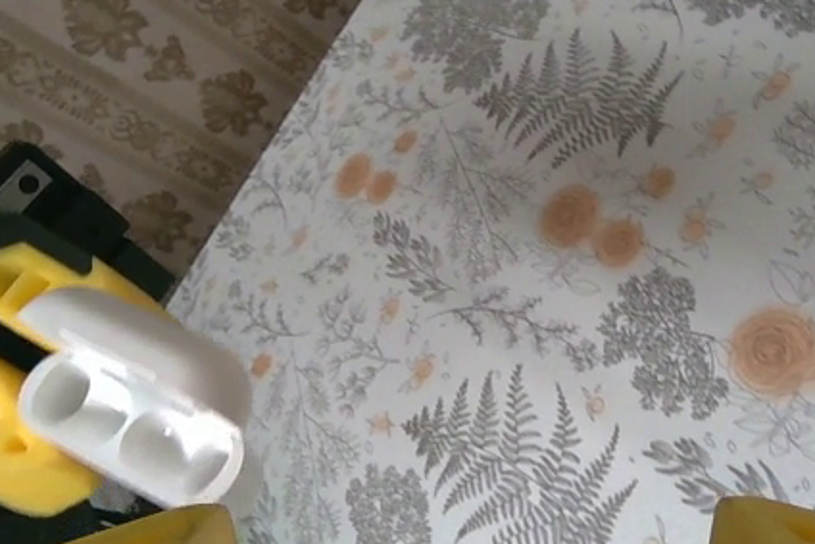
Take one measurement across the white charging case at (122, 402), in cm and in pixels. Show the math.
Real size ≈ 3.7 cm
Edge pixels: (89, 464), (170, 318)
Size in the image = √((170 − 89)² + (464 − 318)²) = 167 px
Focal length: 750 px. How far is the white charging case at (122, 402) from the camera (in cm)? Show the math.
Depth = focal length × real size ÷ size in the image = 750 × 3.7 ÷ 167 = 16.6 cm
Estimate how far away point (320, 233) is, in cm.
59.6
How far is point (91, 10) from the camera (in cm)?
64.2
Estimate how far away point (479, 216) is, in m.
0.492
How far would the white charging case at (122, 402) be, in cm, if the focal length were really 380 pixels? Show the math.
Depth = focal length × real size ÷ size in the image = 380 × 3.7 ÷ 167 = 8.4 cm
